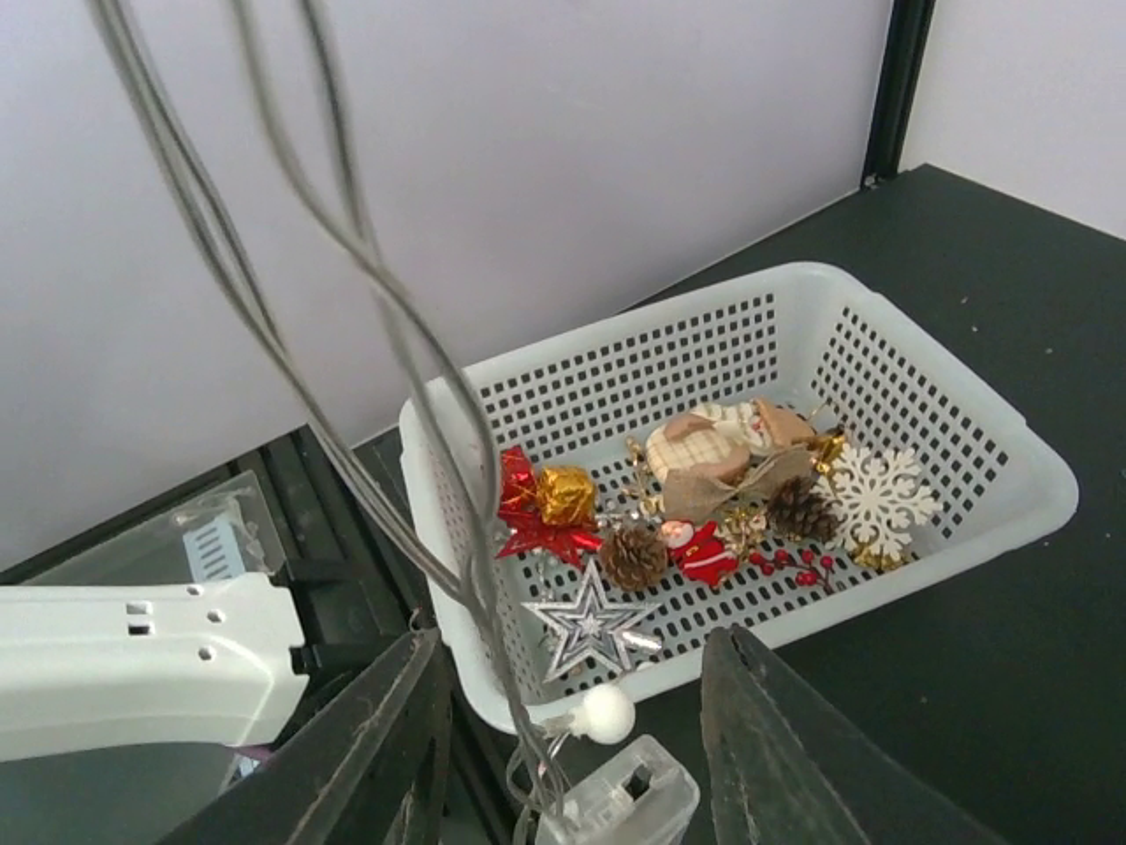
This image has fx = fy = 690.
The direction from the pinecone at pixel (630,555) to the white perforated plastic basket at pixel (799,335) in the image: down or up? up
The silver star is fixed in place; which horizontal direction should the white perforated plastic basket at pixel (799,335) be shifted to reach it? left
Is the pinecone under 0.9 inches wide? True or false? false
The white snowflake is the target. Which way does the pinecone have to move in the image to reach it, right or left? right
